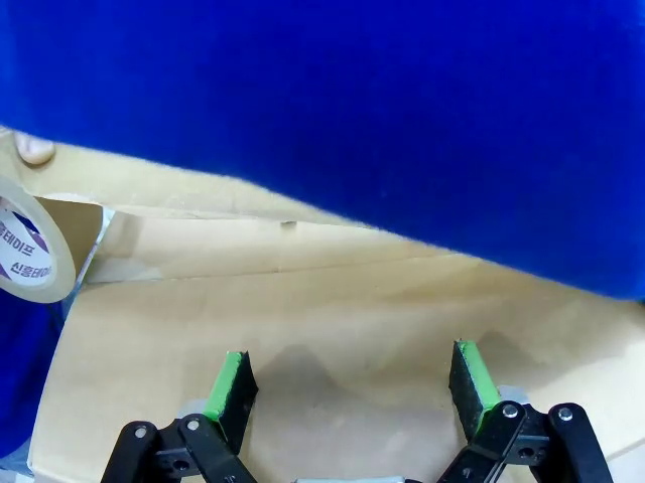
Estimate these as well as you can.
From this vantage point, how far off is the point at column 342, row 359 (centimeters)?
Its depth is about 14.8 cm.
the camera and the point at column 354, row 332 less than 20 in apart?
Yes.
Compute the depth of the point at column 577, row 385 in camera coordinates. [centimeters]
12.0 cm.
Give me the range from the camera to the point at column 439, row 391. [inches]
5.2 in.
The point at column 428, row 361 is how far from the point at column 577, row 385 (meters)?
About 0.068 m.
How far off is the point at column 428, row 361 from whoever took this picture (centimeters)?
Approximately 14.1 cm.
